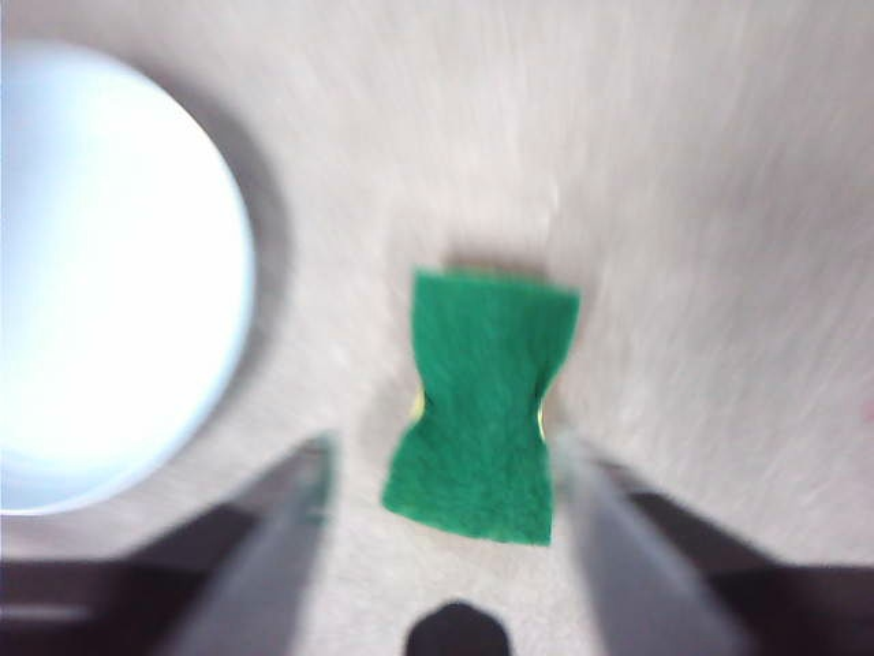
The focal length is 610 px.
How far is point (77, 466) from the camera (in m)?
0.28
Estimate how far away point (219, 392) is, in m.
0.28
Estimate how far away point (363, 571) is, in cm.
26.8
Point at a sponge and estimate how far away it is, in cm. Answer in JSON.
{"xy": [469, 474], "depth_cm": 23.6}
